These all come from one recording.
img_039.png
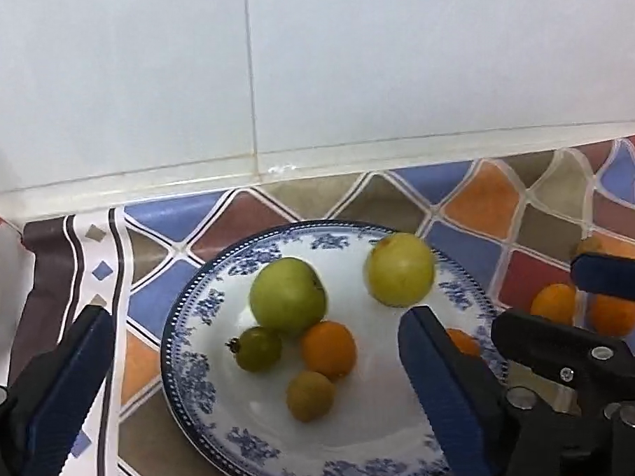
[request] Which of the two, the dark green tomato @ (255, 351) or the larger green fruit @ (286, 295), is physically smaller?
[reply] The dark green tomato
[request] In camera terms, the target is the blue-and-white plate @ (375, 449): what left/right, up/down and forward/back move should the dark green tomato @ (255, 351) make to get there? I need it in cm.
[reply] Right: 6.4 centimetres / down: 4.5 centimetres / back: 4.4 centimetres
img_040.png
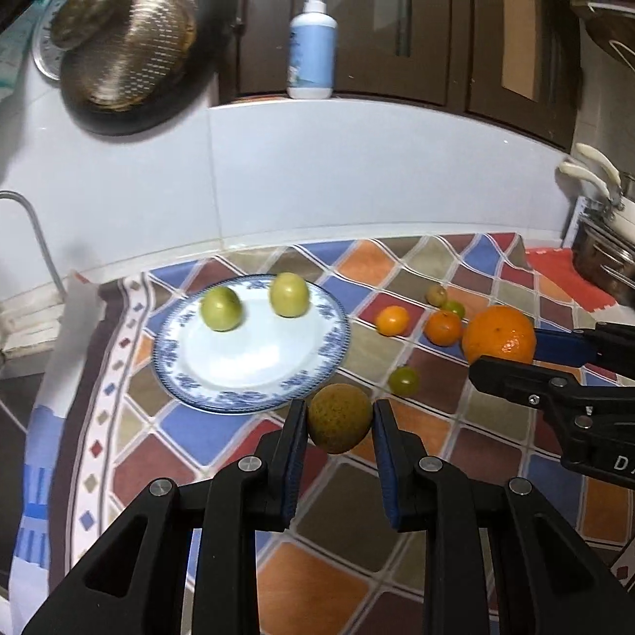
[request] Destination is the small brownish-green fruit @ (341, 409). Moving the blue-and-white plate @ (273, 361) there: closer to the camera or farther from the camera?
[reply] Closer
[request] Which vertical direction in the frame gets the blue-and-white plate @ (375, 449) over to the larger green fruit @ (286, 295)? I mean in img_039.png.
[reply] Up
